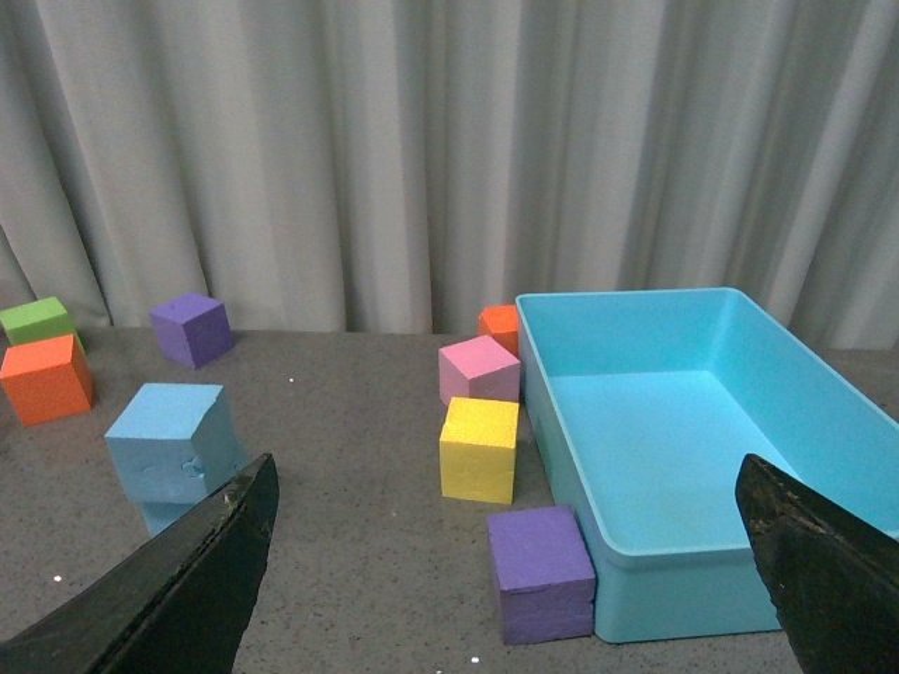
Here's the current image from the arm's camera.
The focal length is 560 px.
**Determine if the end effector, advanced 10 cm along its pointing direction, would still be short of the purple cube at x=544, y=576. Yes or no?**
Yes

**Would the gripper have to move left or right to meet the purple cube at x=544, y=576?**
right

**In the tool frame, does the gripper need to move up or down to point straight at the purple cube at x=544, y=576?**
Down

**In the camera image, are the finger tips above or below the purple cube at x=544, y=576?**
Above

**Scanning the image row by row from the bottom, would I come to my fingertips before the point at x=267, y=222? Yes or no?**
Yes

